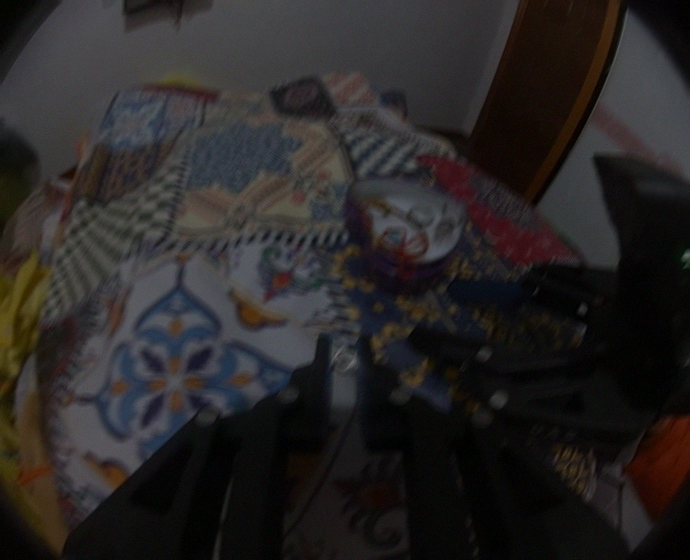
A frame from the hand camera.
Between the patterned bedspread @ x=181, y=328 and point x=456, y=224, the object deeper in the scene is point x=456, y=224.
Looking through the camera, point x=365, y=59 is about 108.7 cm away.
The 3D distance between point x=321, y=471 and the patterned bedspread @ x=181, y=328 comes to 9.3 cm.
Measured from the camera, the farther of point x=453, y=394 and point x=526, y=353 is point x=453, y=394.
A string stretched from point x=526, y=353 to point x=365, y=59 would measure 158.2 cm.
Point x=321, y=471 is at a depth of 8.2 cm.
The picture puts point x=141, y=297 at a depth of 11.4 cm.
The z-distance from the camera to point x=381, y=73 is 119.1 cm.
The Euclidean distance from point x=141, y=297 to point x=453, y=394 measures 18.4 cm.
